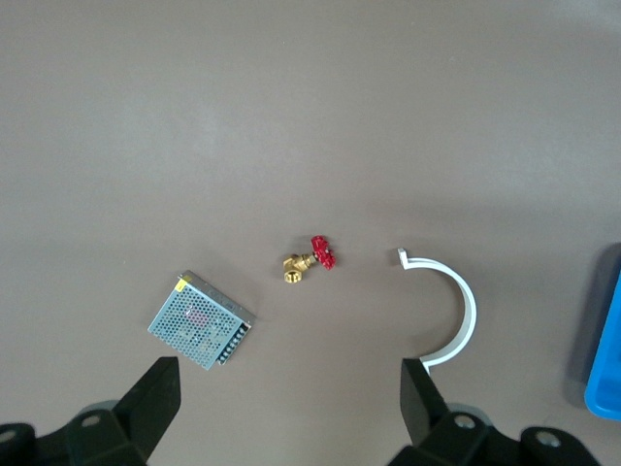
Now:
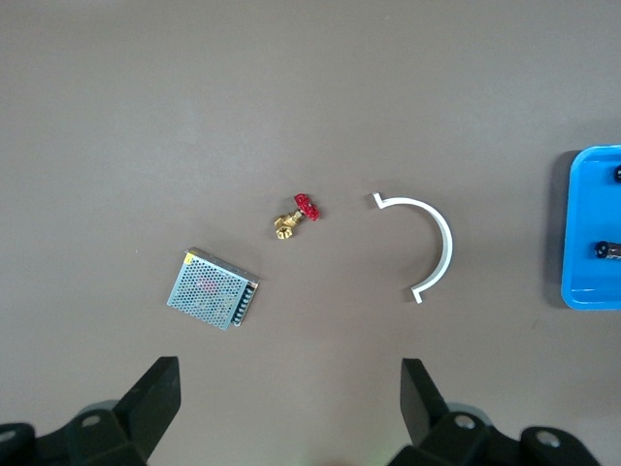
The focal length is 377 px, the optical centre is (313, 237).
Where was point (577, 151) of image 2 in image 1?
out of view
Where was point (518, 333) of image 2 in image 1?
[528, 427]
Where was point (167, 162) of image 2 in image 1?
[175, 172]
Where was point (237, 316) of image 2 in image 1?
[223, 355]
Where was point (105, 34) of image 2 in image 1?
[131, 17]
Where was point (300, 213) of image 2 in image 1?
[314, 257]
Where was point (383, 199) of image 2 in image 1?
[409, 258]
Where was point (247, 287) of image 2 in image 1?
[241, 327]
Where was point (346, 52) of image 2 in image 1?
[399, 89]
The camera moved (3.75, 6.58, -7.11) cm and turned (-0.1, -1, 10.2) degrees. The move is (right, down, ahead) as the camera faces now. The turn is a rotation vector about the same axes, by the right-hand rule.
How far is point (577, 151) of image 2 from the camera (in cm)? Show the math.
In image 1: out of view, so can't triangulate
Estimated depth ≈ 60.3 cm
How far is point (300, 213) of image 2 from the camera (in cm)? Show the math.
In image 1: (314, 257)
Lens distortion: small
Corrected for the turn = (314, 257) rotated by (0.1, 1, -10.2) degrees = (324, 255)
Shift in y = 255 - 213 = 42 px
Pixels from centre = 255 - 237 = 18 px
Depth = (focal length · move down - pixels from centre · move ahead) / shift = (377 · 6.58 - 18 · (-7.11)) / 42 = (2480.66 - (-127.98)) / 42 = 2608.64 / 42 = 62.1 cm
